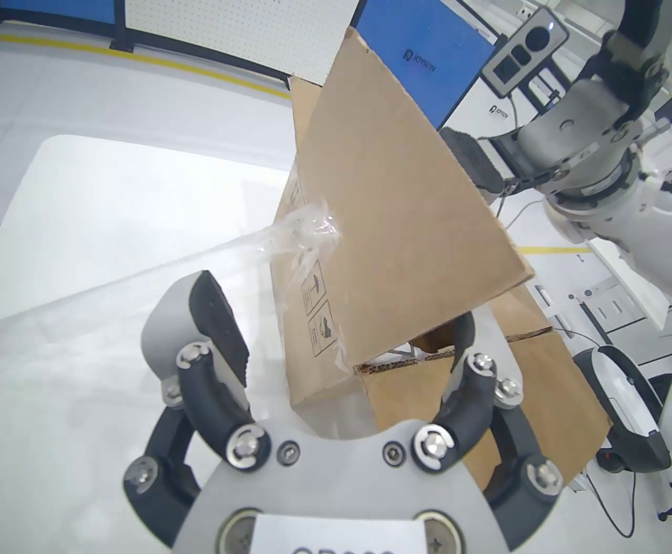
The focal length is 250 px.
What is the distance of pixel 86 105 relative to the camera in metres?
1.099

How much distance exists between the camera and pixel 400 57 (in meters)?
2.166

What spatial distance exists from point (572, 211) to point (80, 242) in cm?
52.2

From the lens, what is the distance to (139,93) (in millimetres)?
1309

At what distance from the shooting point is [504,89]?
0.204m

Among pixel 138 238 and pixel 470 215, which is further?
pixel 138 238

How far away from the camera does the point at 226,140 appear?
1.419 metres

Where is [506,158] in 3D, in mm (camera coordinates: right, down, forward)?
(112, -81, 166)

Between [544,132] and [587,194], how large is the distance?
81mm

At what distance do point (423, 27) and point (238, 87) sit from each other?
164.1cm

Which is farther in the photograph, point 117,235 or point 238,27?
point 238,27

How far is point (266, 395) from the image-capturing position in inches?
11.02

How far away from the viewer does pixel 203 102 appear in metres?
1.516

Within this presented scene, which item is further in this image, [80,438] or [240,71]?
[240,71]

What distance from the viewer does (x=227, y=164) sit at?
17.45 inches

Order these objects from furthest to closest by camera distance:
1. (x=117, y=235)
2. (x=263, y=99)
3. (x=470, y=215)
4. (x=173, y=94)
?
1. (x=263, y=99)
2. (x=173, y=94)
3. (x=117, y=235)
4. (x=470, y=215)

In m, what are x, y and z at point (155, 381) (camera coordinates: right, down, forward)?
(-0.189, 0.105, 0.244)

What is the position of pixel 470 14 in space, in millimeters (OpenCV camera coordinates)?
(1124, -2319, 2007)

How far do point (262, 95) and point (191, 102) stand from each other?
621 mm

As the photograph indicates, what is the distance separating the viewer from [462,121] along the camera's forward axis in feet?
9.841

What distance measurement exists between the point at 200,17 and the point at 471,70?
2495mm

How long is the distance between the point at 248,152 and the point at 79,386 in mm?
1524

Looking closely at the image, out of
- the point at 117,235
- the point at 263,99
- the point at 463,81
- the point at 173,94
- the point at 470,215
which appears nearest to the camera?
the point at 470,215
